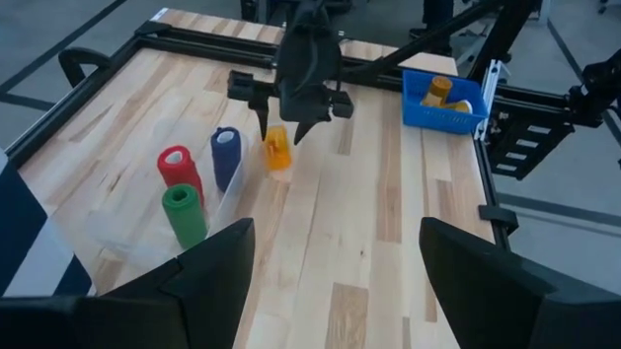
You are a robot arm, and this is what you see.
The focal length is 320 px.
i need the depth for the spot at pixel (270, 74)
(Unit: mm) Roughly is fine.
Roughly 716 millimetres
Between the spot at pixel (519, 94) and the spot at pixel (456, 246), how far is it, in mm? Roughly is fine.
Roughly 826 millimetres
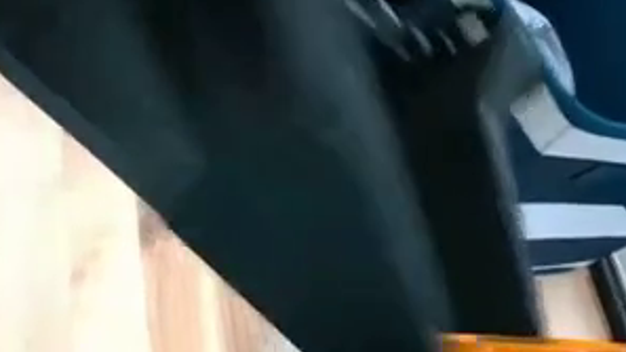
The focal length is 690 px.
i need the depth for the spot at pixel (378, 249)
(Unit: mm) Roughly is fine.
Roughly 65 millimetres
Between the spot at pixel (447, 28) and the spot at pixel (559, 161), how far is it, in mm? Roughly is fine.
Roughly 250 millimetres
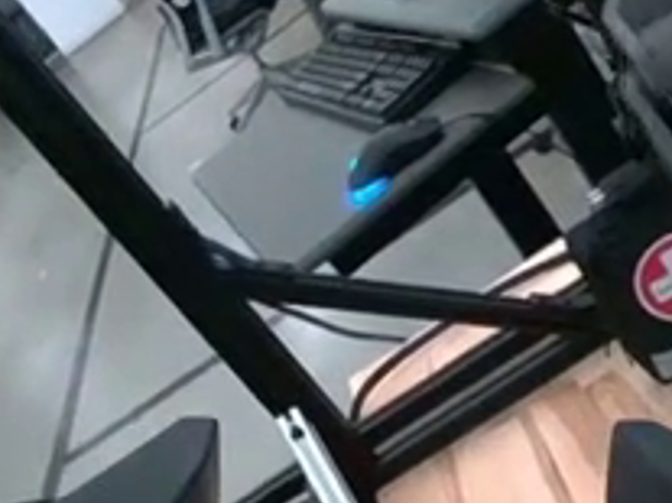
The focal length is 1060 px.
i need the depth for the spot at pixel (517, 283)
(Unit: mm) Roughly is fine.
Roughly 951 millimetres
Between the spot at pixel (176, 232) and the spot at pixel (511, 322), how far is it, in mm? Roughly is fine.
Roughly 278 millimetres
